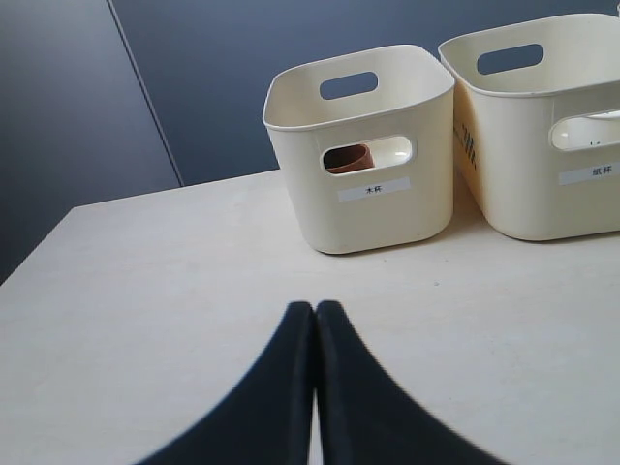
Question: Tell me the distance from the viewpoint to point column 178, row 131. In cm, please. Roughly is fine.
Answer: 108 centimeters

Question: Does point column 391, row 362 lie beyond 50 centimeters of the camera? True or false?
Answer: False

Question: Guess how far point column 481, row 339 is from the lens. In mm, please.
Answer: 368 millimeters

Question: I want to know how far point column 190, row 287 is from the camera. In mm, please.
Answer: 512 millimeters

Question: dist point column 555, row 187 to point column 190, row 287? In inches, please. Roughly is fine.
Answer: 15 inches

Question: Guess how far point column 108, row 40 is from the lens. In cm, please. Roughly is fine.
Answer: 100 centimeters

